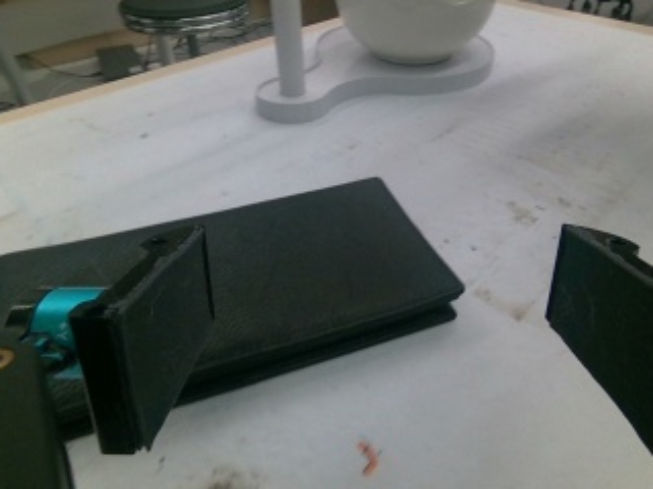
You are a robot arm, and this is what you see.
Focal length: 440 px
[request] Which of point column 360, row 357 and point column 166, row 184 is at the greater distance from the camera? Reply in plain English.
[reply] Given point column 360, row 357 and point column 166, row 184, the farther one from the lens is point column 166, row 184.
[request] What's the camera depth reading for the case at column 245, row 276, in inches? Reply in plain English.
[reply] The case at column 245, row 276 sits 7.6 in from the camera.
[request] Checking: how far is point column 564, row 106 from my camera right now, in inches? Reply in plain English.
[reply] In camera coordinates, point column 564, row 106 has a depth of 13.8 in.
